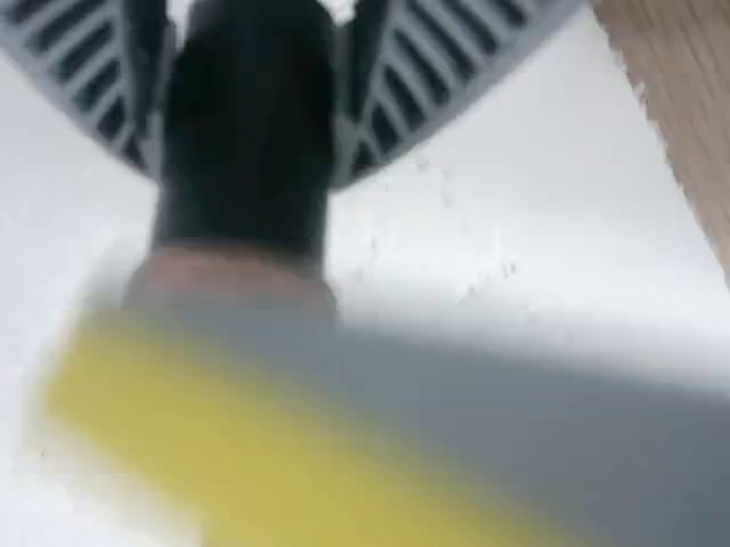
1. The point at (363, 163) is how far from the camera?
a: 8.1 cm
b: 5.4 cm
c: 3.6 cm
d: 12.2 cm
d: 12.2 cm
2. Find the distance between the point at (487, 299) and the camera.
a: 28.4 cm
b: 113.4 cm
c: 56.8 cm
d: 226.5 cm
a: 28.4 cm
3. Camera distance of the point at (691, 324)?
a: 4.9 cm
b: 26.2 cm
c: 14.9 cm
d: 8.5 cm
b: 26.2 cm
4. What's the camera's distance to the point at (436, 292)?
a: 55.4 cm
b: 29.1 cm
b: 29.1 cm
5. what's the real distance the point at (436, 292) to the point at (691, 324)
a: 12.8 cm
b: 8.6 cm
a: 12.8 cm
